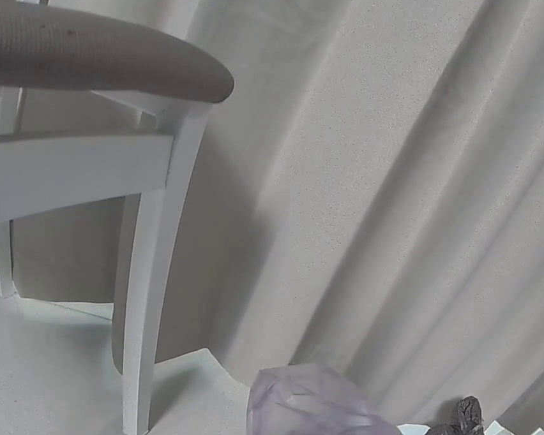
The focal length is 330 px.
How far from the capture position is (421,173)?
1.314 ft

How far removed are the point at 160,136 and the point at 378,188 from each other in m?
0.230

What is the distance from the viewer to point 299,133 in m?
0.411

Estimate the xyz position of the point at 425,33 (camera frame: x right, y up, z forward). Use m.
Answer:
(0.147, 0.199, 0.312)

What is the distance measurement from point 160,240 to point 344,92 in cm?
25.3

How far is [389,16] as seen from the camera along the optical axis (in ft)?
1.099

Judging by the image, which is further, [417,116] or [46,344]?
[46,344]

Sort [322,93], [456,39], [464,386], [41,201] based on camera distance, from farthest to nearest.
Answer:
[464,386], [322,93], [456,39], [41,201]

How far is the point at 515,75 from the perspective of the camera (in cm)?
34.2

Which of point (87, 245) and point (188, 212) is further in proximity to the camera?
point (87, 245)

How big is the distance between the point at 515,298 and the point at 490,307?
0.149 ft

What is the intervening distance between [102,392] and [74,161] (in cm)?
41.9

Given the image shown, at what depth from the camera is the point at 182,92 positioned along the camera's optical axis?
0.195 m

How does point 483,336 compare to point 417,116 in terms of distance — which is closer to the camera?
point 417,116

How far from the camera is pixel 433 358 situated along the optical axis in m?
0.445

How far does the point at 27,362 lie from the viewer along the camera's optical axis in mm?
430

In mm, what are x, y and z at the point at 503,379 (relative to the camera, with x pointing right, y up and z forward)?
(392, -258, 425)

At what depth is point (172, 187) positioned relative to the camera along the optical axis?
255 millimetres

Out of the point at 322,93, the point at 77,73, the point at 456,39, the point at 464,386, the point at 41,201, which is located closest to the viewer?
the point at 77,73

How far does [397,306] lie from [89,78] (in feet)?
1.409

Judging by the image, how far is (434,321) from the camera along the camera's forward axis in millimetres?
393

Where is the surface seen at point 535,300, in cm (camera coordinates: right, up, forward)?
(40.4, -10.7, 40.0)

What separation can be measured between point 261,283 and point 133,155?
0.292 meters
